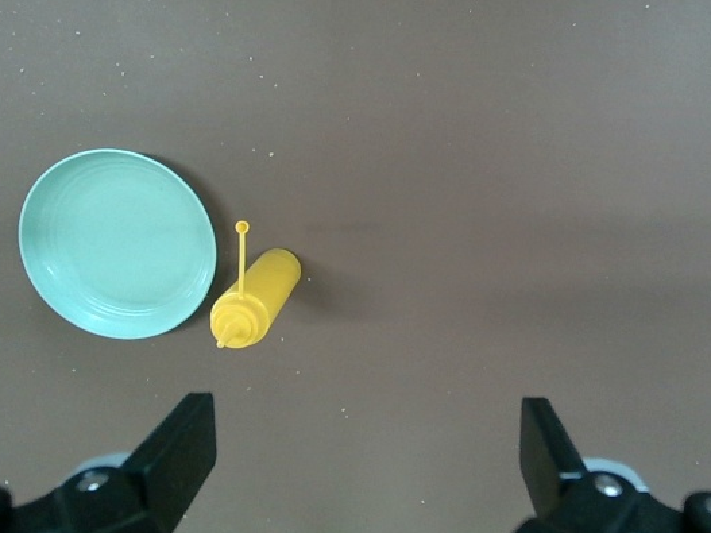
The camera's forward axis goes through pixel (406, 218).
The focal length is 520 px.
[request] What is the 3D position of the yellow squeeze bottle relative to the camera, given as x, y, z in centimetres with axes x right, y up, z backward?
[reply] (-12.6, -7.3, -41.0)
